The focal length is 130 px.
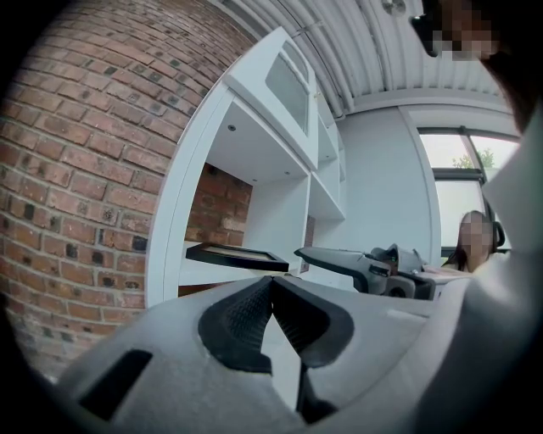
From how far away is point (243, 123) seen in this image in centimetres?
18.6

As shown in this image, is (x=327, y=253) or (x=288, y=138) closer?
(x=327, y=253)

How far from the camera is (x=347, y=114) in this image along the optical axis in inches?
46.19

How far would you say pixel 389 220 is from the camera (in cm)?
83.0

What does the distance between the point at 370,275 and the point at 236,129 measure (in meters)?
0.29

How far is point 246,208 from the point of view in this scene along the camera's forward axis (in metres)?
0.55

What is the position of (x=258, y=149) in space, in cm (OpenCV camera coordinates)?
(-2.8, -14.0, 25.5)

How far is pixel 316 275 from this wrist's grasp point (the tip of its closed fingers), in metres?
0.94

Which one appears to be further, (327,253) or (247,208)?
(247,208)

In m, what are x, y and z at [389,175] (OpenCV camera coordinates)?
(1.061, -0.356, 0.892)

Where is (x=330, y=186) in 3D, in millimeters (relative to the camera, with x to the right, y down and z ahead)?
(333, -160, 679)

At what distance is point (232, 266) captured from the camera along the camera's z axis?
169 mm

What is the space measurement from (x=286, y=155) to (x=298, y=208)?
137 millimetres

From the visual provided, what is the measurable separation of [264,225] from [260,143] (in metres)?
0.23

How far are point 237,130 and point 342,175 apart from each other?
88.8cm

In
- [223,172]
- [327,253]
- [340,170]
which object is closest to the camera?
[327,253]

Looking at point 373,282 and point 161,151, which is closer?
point 373,282

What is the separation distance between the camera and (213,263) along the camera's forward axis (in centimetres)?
16.3

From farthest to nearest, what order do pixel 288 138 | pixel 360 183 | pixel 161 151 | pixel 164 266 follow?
pixel 360 183 > pixel 161 151 > pixel 288 138 > pixel 164 266

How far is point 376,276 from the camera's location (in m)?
0.10

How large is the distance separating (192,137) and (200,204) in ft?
1.08

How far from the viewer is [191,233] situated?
374 millimetres

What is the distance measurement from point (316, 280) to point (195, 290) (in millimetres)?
824

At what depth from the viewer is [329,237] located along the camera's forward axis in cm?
90.0

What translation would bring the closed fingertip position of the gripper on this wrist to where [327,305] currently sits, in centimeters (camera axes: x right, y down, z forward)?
(2.3, -0.3, -5.1)

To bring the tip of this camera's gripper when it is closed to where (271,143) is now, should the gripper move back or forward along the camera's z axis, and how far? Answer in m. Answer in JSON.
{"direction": "forward", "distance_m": 0.121}

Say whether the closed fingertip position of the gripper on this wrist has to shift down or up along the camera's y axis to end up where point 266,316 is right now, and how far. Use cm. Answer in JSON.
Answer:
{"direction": "down", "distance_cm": 3.2}
